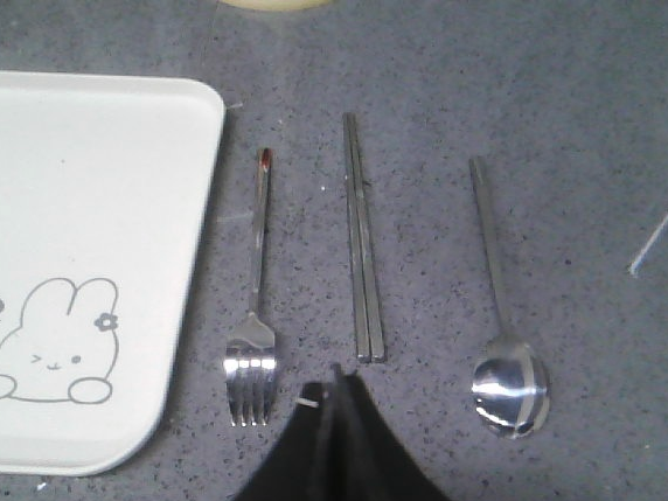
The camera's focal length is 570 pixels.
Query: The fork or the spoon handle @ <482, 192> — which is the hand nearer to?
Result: the fork
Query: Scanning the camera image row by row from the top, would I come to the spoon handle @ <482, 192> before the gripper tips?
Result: yes
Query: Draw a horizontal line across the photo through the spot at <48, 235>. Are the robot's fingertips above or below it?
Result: below
